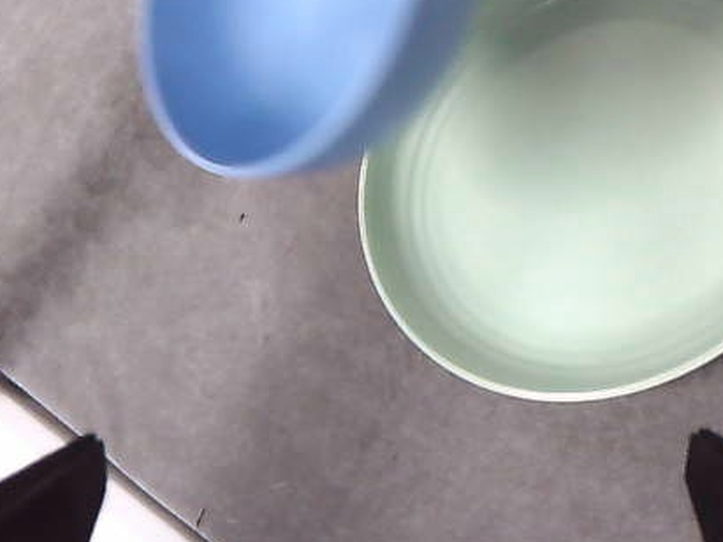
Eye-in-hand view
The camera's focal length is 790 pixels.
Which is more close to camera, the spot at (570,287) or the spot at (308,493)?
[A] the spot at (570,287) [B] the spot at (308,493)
[A] the spot at (570,287)
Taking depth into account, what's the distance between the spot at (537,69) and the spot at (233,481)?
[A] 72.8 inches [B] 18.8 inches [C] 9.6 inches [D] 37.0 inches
[C] 9.6 inches
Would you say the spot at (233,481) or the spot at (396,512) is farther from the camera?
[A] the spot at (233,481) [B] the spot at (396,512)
[A] the spot at (233,481)
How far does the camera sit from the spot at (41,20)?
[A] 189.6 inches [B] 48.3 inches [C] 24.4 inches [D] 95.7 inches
[C] 24.4 inches
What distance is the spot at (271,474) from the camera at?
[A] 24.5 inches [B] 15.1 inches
[B] 15.1 inches
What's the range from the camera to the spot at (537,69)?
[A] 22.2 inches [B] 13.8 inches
[B] 13.8 inches
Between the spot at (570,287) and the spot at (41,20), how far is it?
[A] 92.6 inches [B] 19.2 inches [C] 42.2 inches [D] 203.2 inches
[B] 19.2 inches
